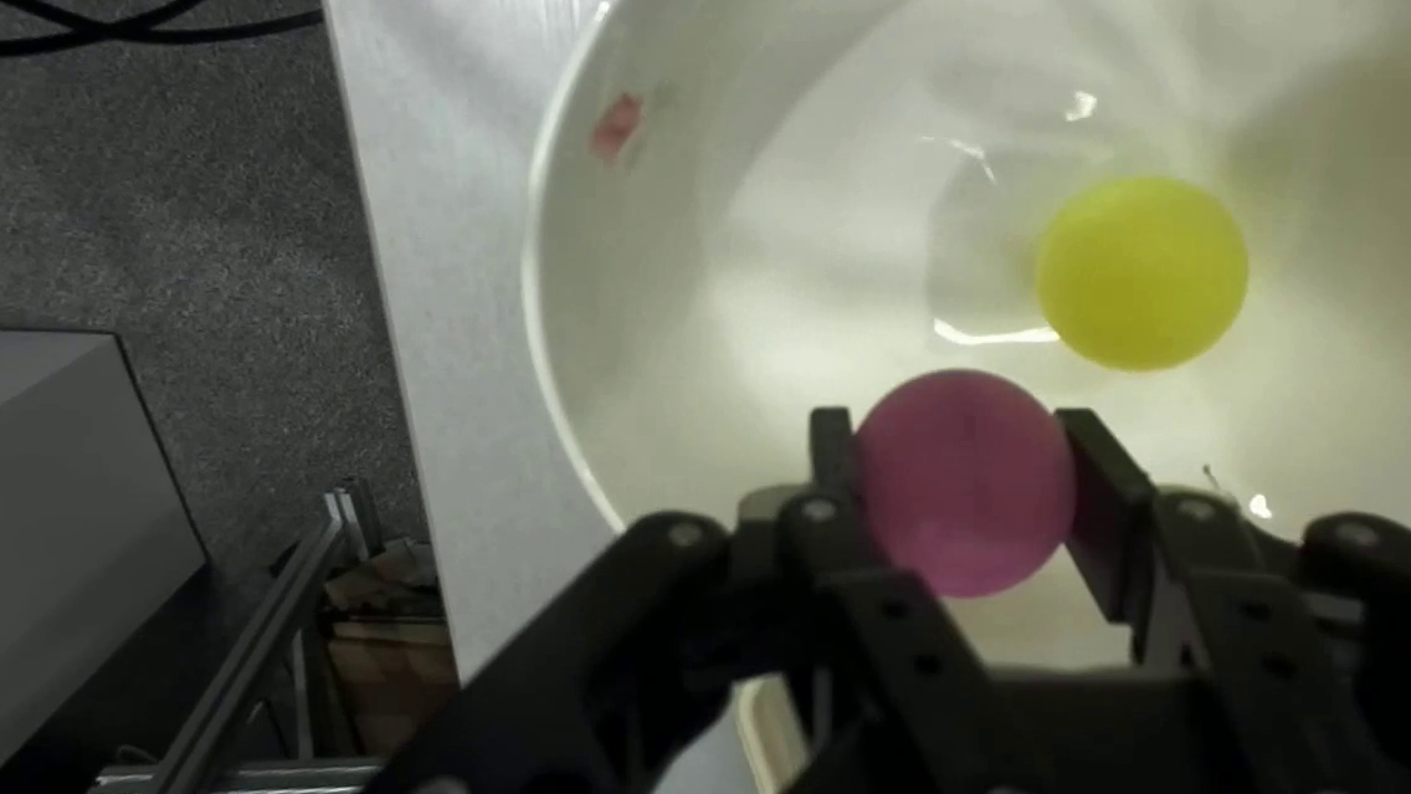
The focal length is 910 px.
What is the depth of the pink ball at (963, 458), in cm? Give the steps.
Real size ≈ 3.9 cm
Opposite edges: (941, 372), (997, 592)
Size in pixels = √((997 - 941)² + (592 - 372)²) = 227 px
Depth = focal length · real size / size in pixels = 910 · 3.9 / 227 = 15.6 cm
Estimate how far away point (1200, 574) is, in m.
0.104
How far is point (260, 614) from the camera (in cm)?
113.3
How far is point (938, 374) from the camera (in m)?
0.165
